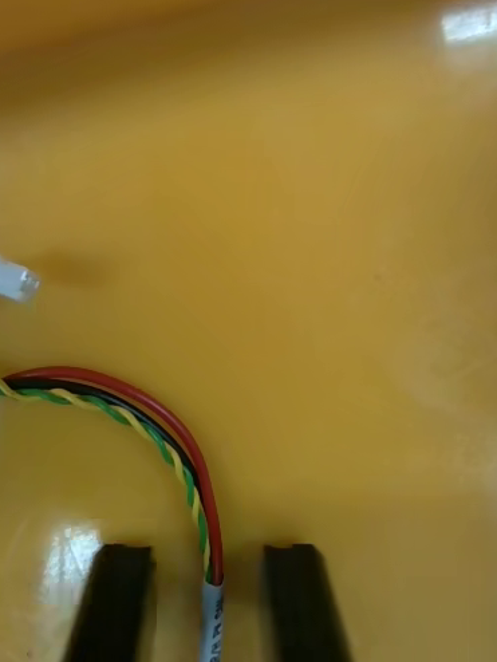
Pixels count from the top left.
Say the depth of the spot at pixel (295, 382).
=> Approximately 9.3 centimeters.
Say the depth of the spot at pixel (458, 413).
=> 9.7 centimeters or so.
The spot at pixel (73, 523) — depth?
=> About 9.9 centimeters from the camera.
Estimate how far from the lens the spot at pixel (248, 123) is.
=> The camera is 8.0 centimeters from the spot at pixel (248, 123).
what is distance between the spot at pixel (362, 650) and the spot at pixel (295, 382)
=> The distance is about 6.1 centimeters.
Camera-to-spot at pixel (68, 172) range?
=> About 8.0 centimeters from the camera.
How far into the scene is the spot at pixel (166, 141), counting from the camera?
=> Estimated at 8.0 centimeters.
